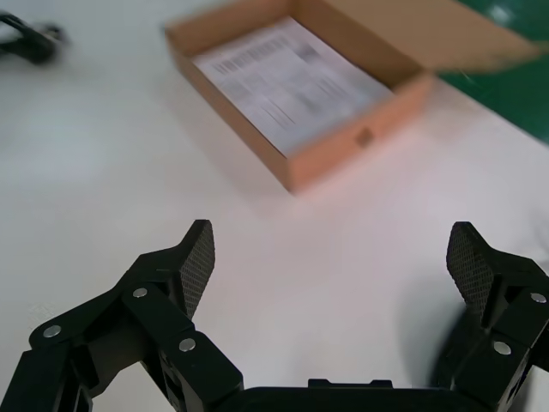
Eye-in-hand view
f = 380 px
**Question:** Looking at this photo, would you say the spot at column 533, row 81 is nearer to the camera than the spot at column 514, row 236? Return a boolean.
**Answer:** False

**Question:** Which one is more in the foreground, the spot at column 283, row 239 or the spot at column 299, row 112?
**Answer:** The spot at column 283, row 239.

**Question:** The spot at column 373, row 247 closer than the spot at column 70, row 24? Return a boolean.
**Answer:** True

